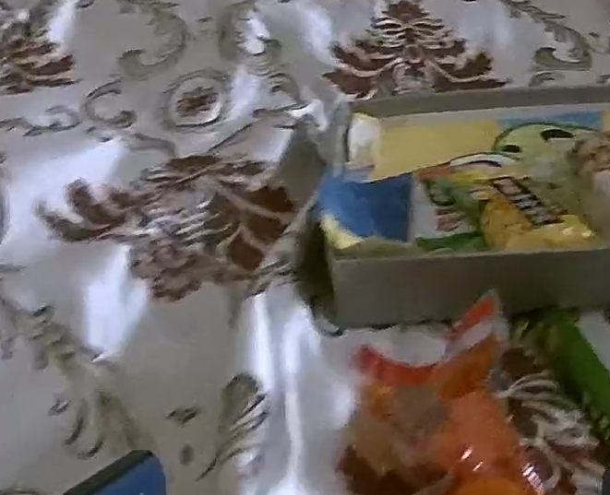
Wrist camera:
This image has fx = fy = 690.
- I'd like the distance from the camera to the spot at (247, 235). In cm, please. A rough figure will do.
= 38
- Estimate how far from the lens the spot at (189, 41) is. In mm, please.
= 599
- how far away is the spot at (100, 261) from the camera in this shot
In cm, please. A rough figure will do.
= 32
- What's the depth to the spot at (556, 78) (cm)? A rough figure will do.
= 58
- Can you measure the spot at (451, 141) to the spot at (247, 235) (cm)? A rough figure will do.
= 19
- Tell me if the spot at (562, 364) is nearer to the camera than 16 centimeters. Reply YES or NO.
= NO.
